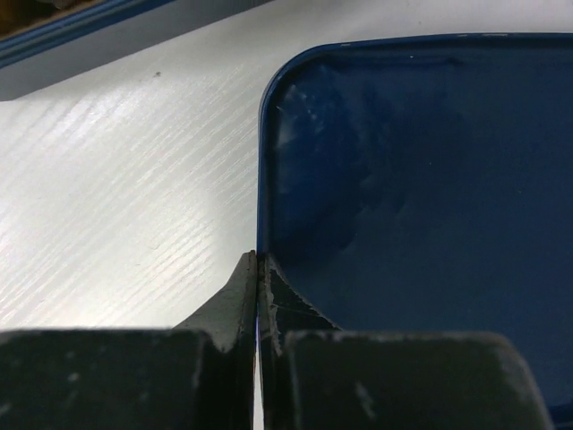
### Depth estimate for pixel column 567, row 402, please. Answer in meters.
about 0.200 m

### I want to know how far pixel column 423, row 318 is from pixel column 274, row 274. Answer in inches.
about 3.9 in

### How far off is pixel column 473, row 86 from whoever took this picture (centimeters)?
about 15.4 cm

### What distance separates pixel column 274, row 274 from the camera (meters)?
about 0.115 m

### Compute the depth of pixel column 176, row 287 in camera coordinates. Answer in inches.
about 7.0 in

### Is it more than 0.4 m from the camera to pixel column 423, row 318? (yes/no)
no

